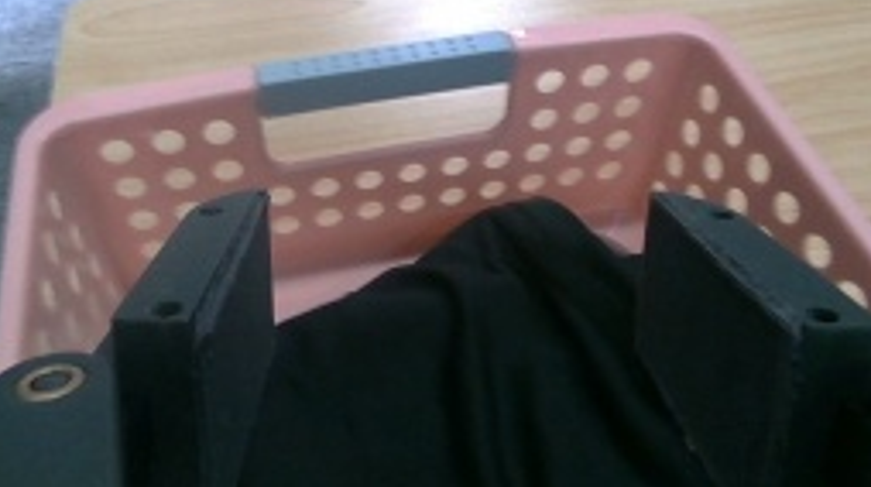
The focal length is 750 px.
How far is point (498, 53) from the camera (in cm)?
22.9
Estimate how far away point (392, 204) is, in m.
0.265
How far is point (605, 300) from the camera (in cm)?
22.7
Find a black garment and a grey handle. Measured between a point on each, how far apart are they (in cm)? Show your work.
Black garment: at (471, 474), depth ≈ 20.5 cm
Grey handle: at (437, 66), depth ≈ 22.8 cm
Gap across the image ≈ 11.7 cm
Depth gap = 22.8 − 20.5 = 2.3 cm
Straight-line distance = √(gap across the image² + depth gap²) = √(11.7² + 2.3²) = 11.9 cm
